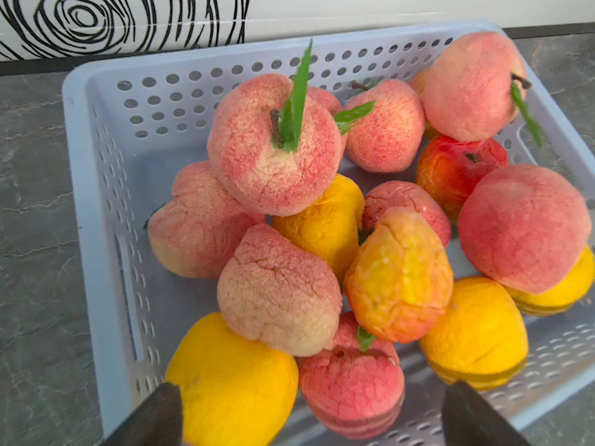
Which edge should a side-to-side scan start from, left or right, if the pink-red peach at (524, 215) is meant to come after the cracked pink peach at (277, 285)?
Left
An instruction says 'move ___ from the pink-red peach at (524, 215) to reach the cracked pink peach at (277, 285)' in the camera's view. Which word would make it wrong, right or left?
Right
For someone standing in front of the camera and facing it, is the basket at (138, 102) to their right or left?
Right
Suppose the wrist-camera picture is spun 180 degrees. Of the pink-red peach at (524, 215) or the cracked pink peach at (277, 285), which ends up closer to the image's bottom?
The pink-red peach
